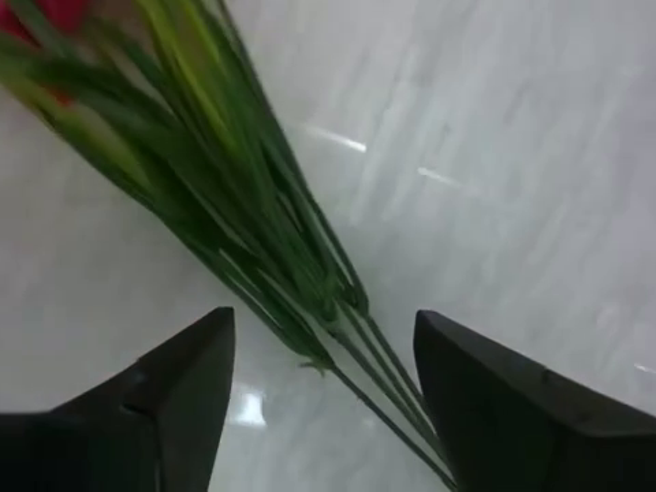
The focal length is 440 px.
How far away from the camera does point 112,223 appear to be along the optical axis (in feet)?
0.39

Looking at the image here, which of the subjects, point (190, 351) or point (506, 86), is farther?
point (506, 86)

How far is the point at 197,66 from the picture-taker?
11.3 cm

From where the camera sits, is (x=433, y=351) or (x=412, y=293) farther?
(x=412, y=293)

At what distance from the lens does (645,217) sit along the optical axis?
0.16 meters

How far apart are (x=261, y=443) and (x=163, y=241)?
0.07 meters

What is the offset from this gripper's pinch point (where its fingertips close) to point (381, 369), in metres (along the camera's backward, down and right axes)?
(-0.031, 0.020, 0.016)

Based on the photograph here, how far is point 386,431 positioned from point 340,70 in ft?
0.37

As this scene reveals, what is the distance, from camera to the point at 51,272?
0.12 metres

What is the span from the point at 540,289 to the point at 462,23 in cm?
8.7

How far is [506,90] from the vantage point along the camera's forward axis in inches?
5.57

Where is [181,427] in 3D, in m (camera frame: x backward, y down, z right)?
(-0.064, 0.027, -0.022)

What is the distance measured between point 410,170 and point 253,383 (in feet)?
0.26

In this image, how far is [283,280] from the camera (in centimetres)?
12.4

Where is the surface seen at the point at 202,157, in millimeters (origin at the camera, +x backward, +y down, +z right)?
(-113, -23, -33)

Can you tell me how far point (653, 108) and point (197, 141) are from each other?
146 mm

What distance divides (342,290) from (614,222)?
0.308 ft

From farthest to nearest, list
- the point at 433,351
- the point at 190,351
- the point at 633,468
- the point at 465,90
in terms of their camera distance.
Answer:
the point at 465,90, the point at 433,351, the point at 190,351, the point at 633,468

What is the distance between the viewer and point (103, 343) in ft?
0.40

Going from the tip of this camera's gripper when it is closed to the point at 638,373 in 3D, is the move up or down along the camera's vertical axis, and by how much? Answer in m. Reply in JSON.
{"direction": "down", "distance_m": 0.025}

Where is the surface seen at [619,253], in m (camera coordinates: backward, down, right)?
(-0.156, 0.003, 0.096)

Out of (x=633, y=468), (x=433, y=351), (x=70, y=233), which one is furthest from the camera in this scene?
(x=70, y=233)

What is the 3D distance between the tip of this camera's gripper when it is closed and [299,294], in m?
0.02

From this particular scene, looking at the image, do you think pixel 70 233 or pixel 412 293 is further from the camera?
pixel 412 293

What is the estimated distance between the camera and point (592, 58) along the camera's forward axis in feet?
0.48

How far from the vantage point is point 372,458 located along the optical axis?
14.3 cm

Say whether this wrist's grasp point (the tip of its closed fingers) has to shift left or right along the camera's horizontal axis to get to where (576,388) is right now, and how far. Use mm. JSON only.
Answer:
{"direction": "right", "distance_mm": 38}
